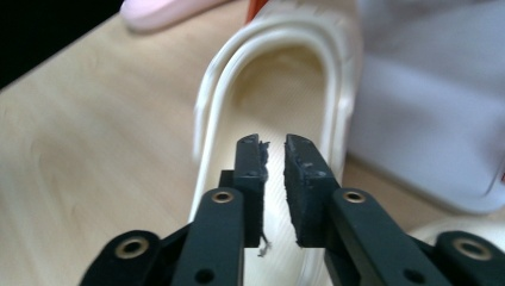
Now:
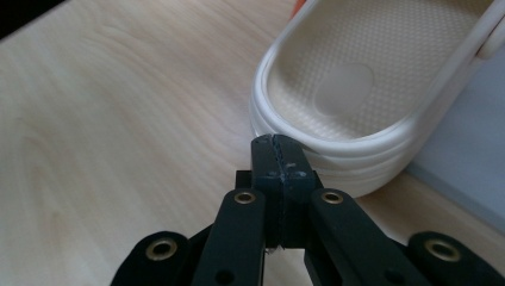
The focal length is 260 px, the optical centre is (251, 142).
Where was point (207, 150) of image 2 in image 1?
[186, 148]
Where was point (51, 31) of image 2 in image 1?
[54, 74]
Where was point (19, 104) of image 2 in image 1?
[32, 131]
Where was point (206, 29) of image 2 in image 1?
[180, 64]
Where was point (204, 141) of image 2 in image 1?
[183, 142]
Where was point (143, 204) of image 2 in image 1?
[141, 189]
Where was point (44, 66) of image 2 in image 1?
[51, 101]
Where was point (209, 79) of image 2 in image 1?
[184, 99]
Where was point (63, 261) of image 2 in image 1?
[83, 235]
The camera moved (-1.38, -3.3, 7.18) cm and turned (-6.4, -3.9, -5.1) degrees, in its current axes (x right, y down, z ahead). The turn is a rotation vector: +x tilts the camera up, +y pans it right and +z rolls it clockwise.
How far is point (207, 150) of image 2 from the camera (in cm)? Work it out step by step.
In image 1: (186, 148)
Lens distortion: small
Without the rotation = (186, 148) rotated by (6.4, 3.9, 5.1) degrees = (205, 114)
Shift in y = 114 - 150 = -36 px
Pixels from centre = 114 - 142 = -28 px
Depth = (focal length · move down - pixels from centre · move ahead) / shift = (260 · (-3.3) - (-28) · 7.18) / (-36) = (-858 - (-201.04)) / (-36) = -656.96 / (-36) = 18.2 cm
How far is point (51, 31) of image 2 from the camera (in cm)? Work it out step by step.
In image 1: (54, 74)
Lens distortion: small
Without the rotation = (54, 74) rotated by (6.4, 3.9, 5.1) degrees = (81, 29)
Shift in x = 81 - 51 = 30 px
Pixels from centre = 81 - 251 = -170 px
Depth = (focal length · move right - pixels from centre · move ahead) / shift = (260 · (-1.38) - (-170) · 7.18) / 30 = (-358.8 - (-1220.6)) / 30 = 861.8 / 30 = 28.7 cm
